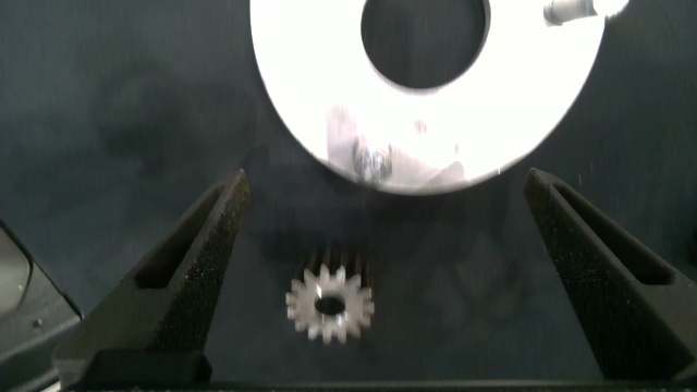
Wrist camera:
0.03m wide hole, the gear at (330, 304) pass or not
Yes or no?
No
